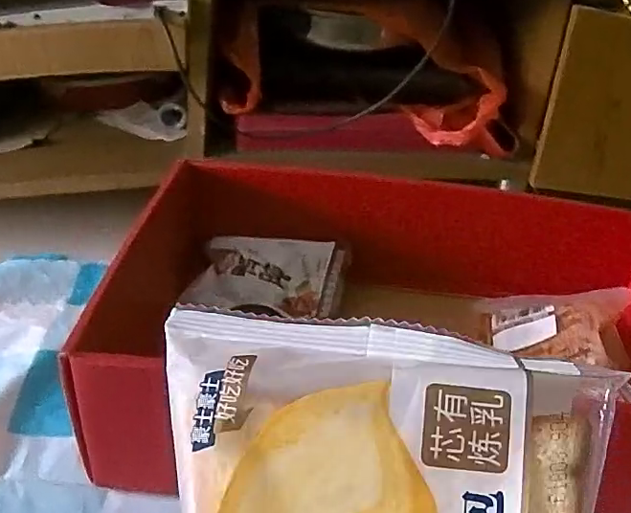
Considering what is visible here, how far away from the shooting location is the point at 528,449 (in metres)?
0.125

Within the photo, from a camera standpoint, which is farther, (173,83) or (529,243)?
(173,83)

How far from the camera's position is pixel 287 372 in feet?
0.433

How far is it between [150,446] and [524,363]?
171 mm

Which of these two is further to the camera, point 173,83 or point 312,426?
point 173,83

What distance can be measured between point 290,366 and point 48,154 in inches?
32.86

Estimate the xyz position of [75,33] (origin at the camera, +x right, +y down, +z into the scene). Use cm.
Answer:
(-25.7, -24.9, 72.0)

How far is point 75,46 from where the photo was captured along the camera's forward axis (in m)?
0.727

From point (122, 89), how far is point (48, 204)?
0.632 feet

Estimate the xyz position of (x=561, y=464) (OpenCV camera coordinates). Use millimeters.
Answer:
(46, 38, 124)

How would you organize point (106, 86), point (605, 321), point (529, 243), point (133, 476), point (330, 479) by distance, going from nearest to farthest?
1. point (330, 479)
2. point (133, 476)
3. point (605, 321)
4. point (529, 243)
5. point (106, 86)

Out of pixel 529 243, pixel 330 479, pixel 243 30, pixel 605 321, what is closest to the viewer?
pixel 330 479

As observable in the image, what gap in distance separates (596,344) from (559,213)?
101 millimetres

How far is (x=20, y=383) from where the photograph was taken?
12.67 inches

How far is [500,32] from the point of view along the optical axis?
0.945 m

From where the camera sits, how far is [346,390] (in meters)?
0.130

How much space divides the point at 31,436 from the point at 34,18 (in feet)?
1.945

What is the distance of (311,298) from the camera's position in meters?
0.382

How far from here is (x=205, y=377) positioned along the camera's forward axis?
133 millimetres

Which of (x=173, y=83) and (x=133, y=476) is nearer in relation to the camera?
(x=133, y=476)

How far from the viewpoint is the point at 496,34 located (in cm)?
94.3

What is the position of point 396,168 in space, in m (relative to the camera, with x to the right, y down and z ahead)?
(0.096, -0.108, 0.865)

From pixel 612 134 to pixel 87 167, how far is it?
0.626 m
